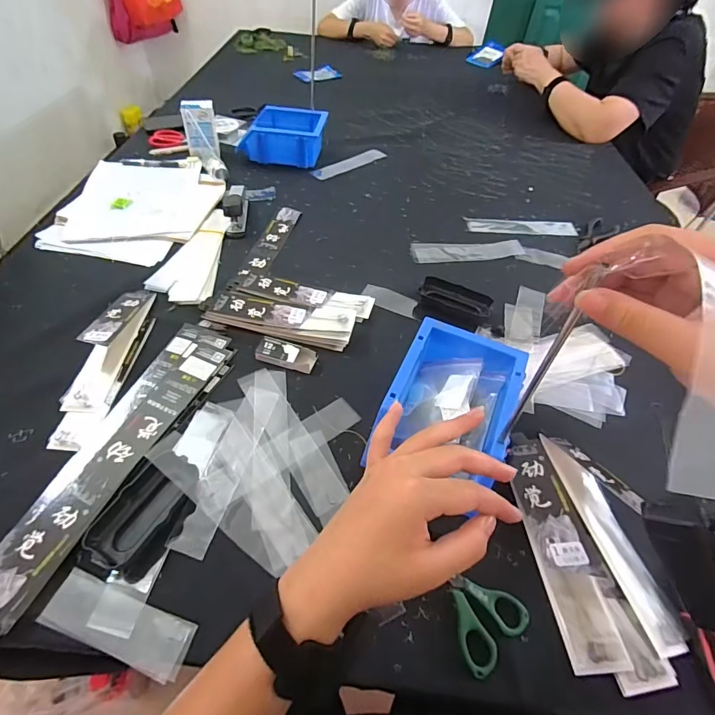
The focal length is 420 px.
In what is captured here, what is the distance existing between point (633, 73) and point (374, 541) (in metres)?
1.26

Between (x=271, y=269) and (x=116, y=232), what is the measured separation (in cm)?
27.6

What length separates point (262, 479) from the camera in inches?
17.79

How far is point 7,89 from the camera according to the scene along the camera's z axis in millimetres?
1253

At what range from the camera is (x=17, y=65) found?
1268mm

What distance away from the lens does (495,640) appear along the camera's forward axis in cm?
37.6

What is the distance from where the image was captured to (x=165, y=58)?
1972mm

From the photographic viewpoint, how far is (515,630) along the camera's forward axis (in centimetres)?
38.5

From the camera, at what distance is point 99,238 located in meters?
0.66

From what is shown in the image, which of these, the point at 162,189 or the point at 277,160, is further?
the point at 277,160

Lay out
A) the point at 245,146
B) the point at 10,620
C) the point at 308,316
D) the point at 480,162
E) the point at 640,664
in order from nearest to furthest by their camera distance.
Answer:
1. the point at 10,620
2. the point at 640,664
3. the point at 308,316
4. the point at 245,146
5. the point at 480,162

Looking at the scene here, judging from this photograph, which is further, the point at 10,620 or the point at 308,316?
the point at 308,316

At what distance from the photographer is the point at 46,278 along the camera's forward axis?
58.9cm

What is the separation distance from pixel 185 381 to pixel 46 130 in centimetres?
156.7

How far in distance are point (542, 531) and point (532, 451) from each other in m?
0.09

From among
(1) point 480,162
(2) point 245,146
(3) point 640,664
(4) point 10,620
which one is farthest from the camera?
(1) point 480,162

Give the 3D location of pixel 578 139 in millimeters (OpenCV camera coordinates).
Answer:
(540, -538, 1046)

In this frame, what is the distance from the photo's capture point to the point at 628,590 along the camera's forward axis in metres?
0.41

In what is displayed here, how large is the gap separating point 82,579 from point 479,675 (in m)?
0.36

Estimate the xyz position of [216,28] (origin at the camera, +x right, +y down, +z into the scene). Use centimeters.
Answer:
(-67.8, -156.9, 190.3)

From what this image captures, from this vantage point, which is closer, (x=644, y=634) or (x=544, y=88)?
(x=644, y=634)

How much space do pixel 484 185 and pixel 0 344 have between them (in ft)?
2.91

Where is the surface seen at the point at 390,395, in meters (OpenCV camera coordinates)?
(0.032, 0.039, 0.441)
